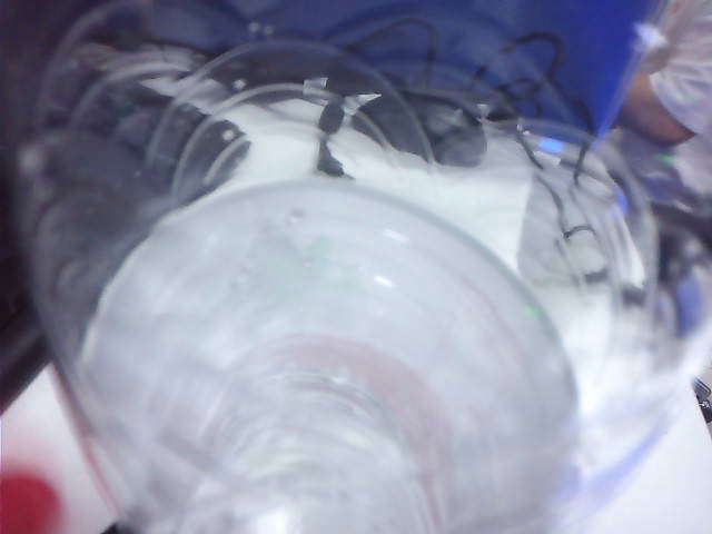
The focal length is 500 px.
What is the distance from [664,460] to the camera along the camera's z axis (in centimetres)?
27.1

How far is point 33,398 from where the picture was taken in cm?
17.8

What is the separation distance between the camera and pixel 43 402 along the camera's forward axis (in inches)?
7.00

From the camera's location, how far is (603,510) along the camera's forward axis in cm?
24.2

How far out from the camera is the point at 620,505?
24.6 cm

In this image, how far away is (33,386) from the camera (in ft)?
0.595

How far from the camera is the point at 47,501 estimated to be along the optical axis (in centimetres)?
15.3

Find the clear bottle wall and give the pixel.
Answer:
[335, 368]

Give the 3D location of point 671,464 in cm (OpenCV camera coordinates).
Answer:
(16.3, 10.4, 26.9)

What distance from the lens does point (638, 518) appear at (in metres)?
0.241
